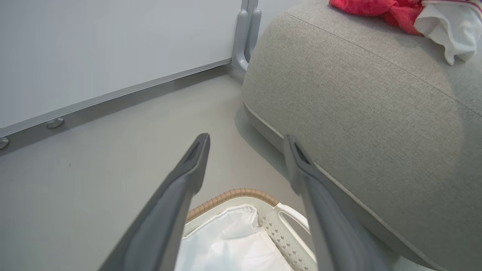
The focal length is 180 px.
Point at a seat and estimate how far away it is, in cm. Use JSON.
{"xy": [376, 113], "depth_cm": 26.0}
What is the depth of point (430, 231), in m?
0.258
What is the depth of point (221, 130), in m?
0.529
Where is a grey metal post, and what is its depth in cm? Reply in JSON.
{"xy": [247, 33], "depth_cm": 64.8}
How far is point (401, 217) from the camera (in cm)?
28.5
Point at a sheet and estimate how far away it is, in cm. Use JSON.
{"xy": [229, 245], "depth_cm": 29.3}
